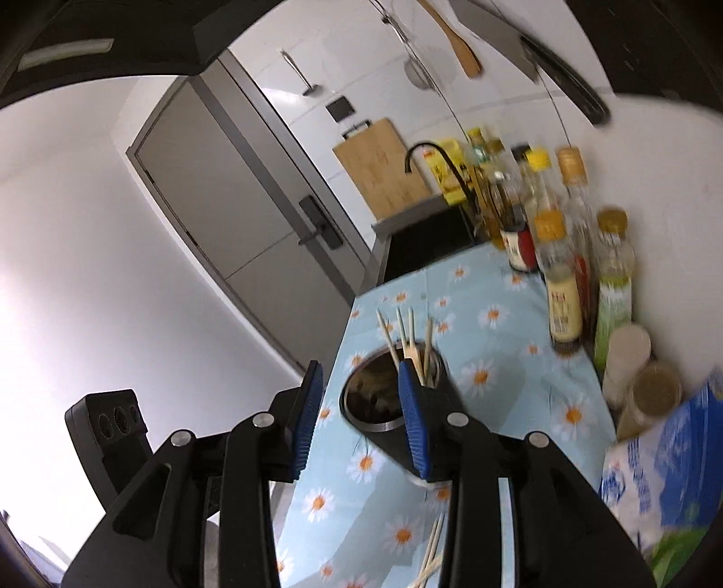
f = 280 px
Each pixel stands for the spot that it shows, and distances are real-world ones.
The spot at (326, 293) and the spot at (191, 400) sit about 948 mm from each other.
In camera coordinates, the spot at (522, 259) has a depth of 455 mm.
Looking at the spot at (326, 293) and the spot at (575, 210), the one further back is the spot at (326, 293).
Taking the spot at (191, 400) as the reference, the spot at (217, 359) is farther away by 241 mm.
The camera depth at the spot at (398, 115) is 884 mm.
The estimated distance from the spot at (398, 115) to the spot at (217, 359) is 1541 mm.
The spot at (340, 98) appears at a camera distance of 874 mm.
